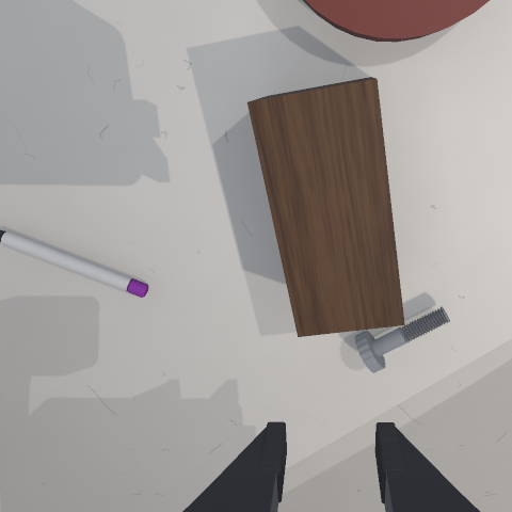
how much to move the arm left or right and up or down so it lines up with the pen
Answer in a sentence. To point right at the pen, I need to shift 15.0 centimeters left and 0.1 centimeters up.
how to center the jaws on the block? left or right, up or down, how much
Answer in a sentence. The lateral and vertical move bringing the gripper in line with the block is 0.0 centimeters right and 4.7 centimeters up.
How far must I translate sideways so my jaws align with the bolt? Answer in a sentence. The TCP must translate sideways to align with the bolt, by 3.8 centimeters right.
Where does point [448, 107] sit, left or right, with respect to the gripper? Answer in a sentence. For alignment with point [448, 107], the direction of travel is right.
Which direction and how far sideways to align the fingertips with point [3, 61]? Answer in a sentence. The left/right gap between the gripper fingers and point [3, 61] measures 16.5 centimeters left.
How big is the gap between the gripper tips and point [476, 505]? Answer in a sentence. The Euclidean distance from the gripper fingertips to point [476, 505] is 25.6 centimeters.
